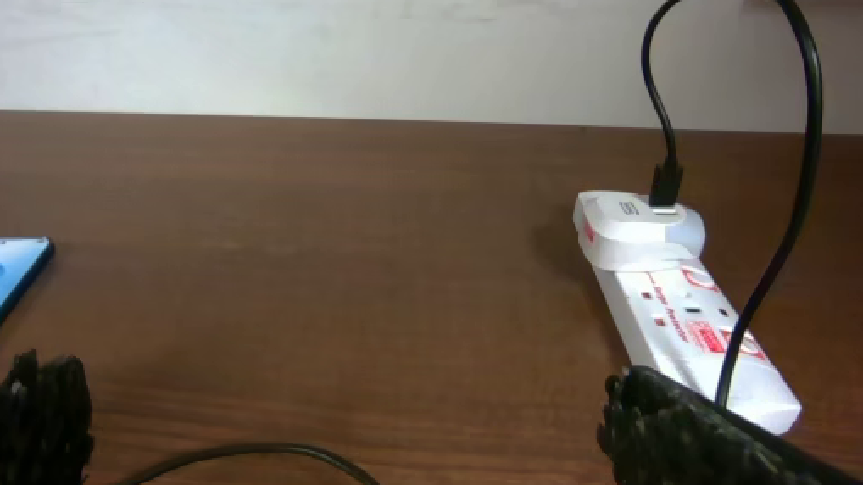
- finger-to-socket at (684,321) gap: 286 millimeters
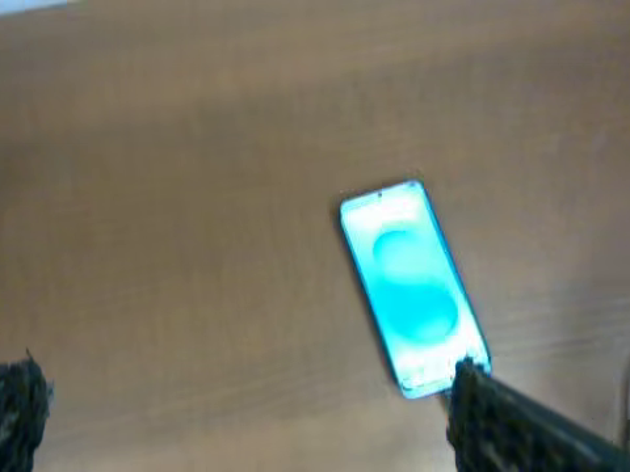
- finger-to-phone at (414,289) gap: 278 millimeters
